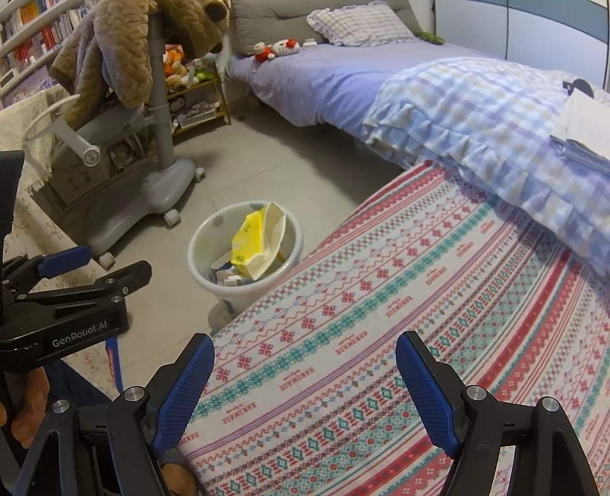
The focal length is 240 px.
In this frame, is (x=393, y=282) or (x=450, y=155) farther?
(x=450, y=155)

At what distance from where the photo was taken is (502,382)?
0.192 metres

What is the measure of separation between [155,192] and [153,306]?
17.87 inches

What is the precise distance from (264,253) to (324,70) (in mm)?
648

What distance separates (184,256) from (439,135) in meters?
0.810

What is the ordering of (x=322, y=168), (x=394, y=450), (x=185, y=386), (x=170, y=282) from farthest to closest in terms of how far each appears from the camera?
1. (x=322, y=168)
2. (x=170, y=282)
3. (x=394, y=450)
4. (x=185, y=386)

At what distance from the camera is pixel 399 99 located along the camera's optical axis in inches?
17.95

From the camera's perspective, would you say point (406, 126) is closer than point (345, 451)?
No

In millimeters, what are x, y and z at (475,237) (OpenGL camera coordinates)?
(251, 21, -325)

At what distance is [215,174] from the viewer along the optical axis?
1149mm

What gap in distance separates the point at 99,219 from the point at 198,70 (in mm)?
976

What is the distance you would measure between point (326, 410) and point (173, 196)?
97.0 cm

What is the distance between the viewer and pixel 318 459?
0.594ft

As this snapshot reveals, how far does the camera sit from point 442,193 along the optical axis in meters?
0.395

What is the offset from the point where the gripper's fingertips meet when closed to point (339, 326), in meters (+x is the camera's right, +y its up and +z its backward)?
(0.037, -0.042, -0.144)

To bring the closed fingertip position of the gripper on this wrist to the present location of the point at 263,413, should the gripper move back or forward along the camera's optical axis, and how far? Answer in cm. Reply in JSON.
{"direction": "forward", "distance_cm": 8.8}

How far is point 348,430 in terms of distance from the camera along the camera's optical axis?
0.197 m

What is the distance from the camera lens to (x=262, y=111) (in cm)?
158.1

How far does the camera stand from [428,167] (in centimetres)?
44.5

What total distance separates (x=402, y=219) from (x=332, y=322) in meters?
0.191

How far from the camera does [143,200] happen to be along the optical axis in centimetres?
86.1

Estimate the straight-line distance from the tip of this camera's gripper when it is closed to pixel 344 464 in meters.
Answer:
0.160

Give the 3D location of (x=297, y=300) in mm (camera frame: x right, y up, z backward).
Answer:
(-7, -56, -302)

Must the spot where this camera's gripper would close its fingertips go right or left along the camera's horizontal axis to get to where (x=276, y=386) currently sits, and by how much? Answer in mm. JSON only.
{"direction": "left", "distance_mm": 28}

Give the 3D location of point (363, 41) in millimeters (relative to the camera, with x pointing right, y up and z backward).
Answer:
(346, 1209, -1126)

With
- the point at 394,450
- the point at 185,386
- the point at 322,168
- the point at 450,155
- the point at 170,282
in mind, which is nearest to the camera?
the point at 185,386

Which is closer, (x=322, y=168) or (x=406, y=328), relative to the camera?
(x=406, y=328)
